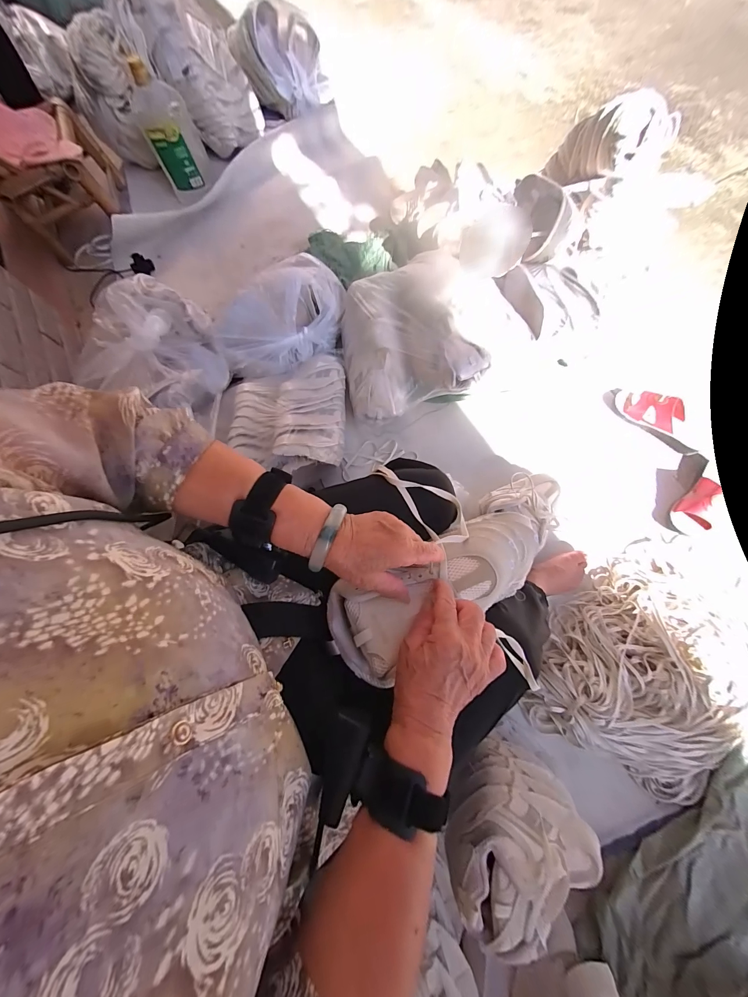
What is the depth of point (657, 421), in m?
0.816
